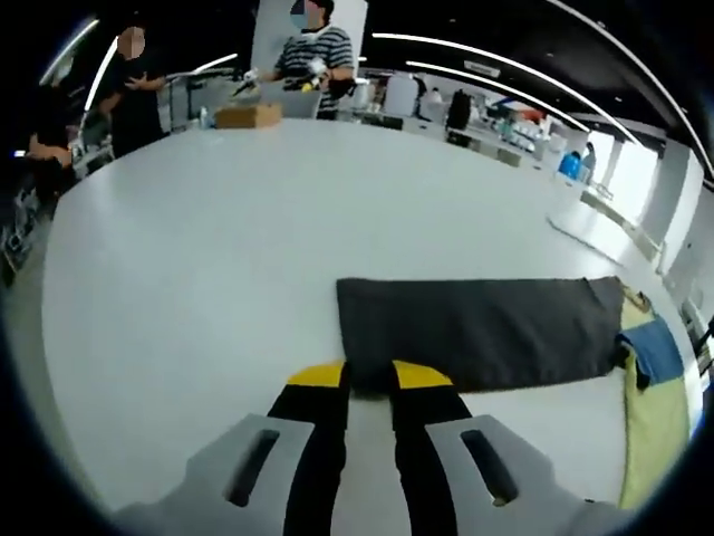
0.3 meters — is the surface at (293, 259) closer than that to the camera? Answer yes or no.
Yes.
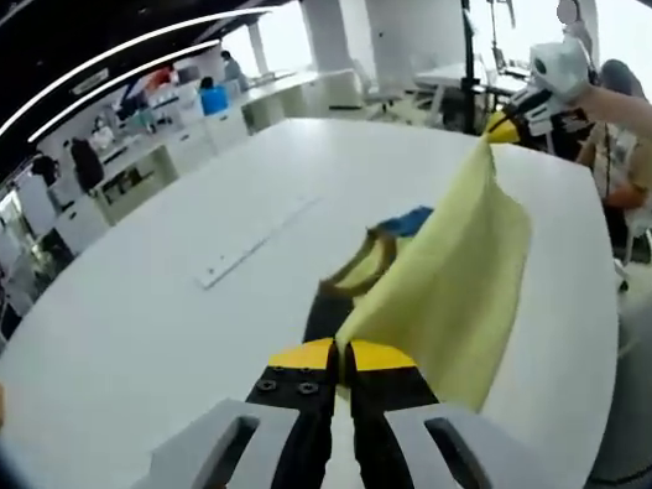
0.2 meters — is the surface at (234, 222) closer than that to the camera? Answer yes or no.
No.
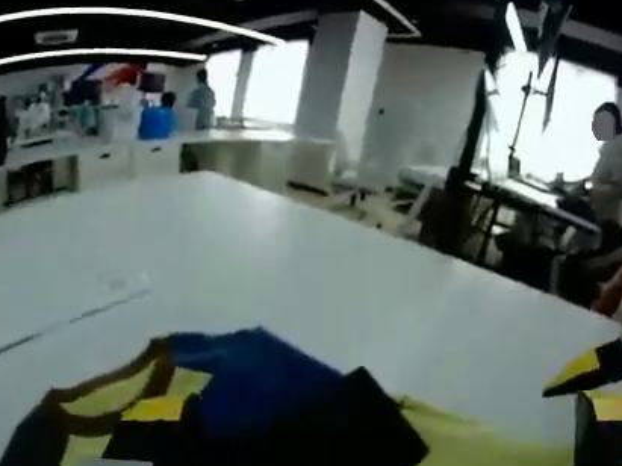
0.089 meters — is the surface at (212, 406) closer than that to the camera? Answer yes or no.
No.
